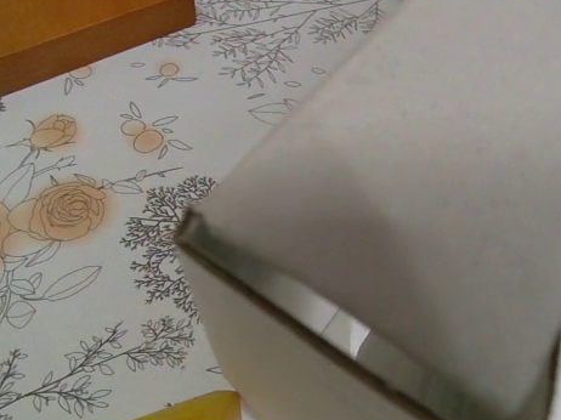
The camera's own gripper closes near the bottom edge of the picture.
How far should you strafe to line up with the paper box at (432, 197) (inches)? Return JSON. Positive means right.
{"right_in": 0.5}

